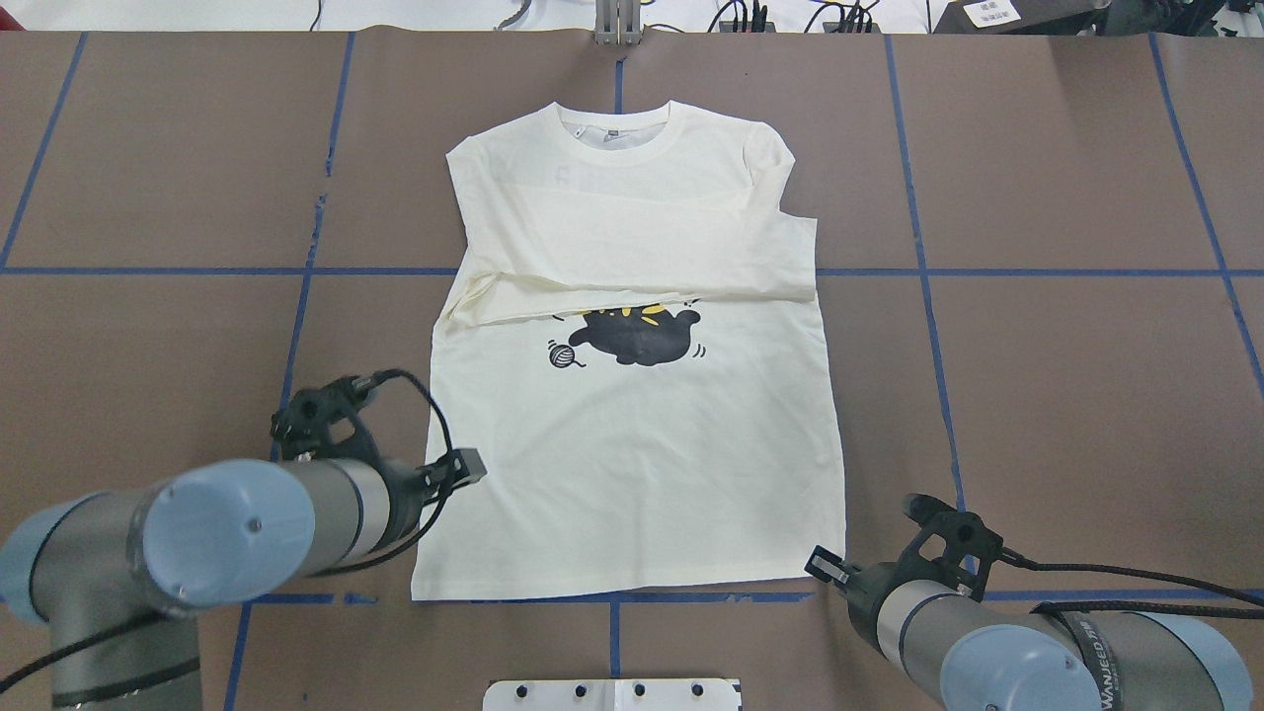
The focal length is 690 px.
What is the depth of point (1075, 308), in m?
0.89
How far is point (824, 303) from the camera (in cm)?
89.0
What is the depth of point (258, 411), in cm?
82.6
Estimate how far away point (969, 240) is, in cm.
92.8
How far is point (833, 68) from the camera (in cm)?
102.8
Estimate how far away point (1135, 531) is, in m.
0.79
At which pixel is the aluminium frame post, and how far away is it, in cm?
(617, 22), 99.0 cm
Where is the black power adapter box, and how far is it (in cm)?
(1007, 17), 111.8 cm
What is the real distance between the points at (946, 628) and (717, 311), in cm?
48.8
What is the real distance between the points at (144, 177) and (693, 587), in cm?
90.1
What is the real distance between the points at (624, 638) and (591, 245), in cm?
47.9
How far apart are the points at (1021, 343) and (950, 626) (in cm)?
52.9
